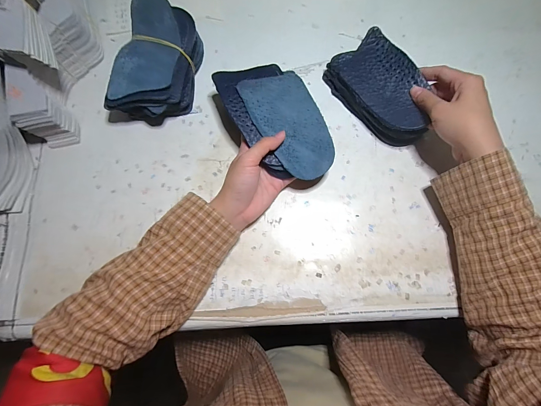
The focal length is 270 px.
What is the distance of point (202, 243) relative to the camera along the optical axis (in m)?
0.297

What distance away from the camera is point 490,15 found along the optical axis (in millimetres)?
421

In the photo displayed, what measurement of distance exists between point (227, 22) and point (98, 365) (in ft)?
1.556

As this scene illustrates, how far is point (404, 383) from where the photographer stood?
0.334m

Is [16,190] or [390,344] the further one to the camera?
[390,344]

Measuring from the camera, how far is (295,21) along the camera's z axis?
428mm

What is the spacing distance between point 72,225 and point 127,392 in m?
0.752

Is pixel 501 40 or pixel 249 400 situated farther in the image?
pixel 501 40

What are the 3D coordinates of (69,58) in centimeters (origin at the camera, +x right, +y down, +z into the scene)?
(-26.7, -19.2, 39.7)

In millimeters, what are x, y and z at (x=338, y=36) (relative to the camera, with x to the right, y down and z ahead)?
(104, -247, 414)

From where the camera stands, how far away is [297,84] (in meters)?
0.333

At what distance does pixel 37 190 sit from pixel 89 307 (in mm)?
201

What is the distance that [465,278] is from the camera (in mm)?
283

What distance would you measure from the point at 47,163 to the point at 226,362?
0.401 meters

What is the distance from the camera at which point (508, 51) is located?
398 millimetres

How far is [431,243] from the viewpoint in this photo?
12.62 inches

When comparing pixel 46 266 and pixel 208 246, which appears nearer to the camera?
pixel 208 246

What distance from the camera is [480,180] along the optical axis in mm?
260

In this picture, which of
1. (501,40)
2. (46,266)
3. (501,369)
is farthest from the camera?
(501,40)

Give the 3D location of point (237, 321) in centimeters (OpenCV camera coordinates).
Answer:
(-3.8, 14.0, 31.7)

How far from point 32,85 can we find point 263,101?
26.7 centimetres

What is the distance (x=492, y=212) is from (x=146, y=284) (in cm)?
35.5

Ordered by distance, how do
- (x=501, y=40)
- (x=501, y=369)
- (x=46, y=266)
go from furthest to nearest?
(x=501, y=40) → (x=46, y=266) → (x=501, y=369)
